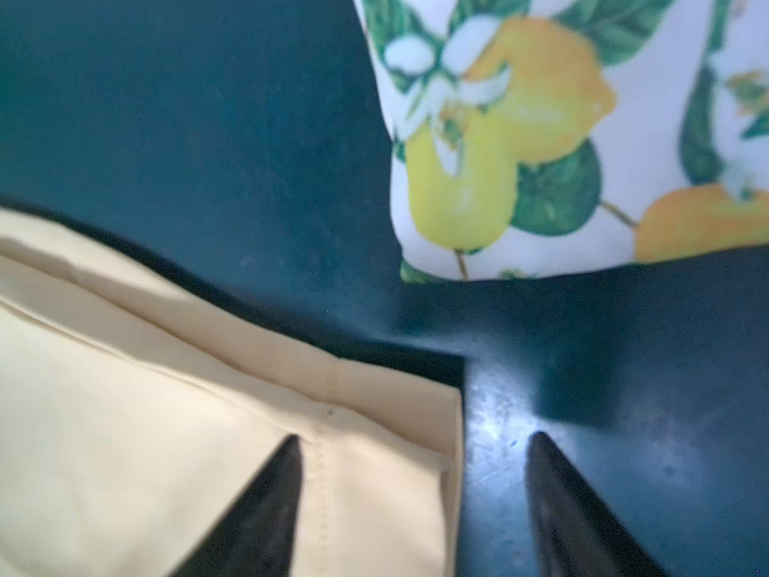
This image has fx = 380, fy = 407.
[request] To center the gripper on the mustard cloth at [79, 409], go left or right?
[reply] Left
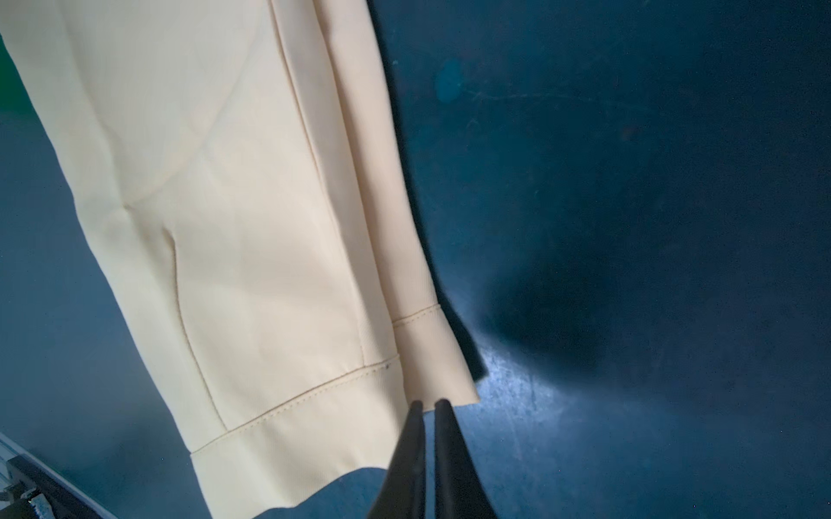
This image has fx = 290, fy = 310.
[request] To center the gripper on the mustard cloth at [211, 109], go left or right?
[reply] Left
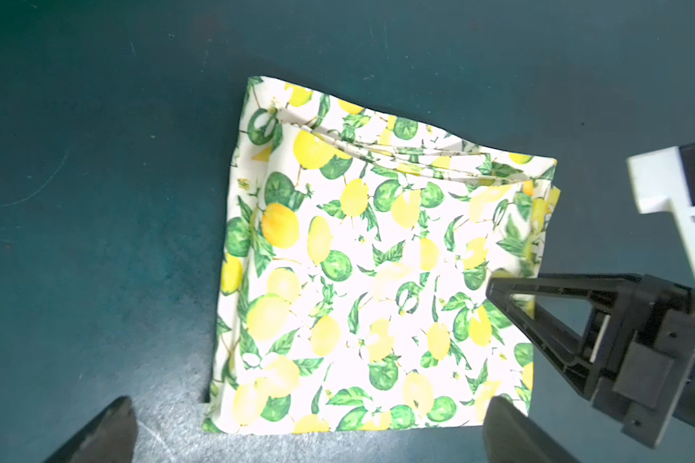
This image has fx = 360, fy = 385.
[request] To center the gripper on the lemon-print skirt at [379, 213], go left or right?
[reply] Right
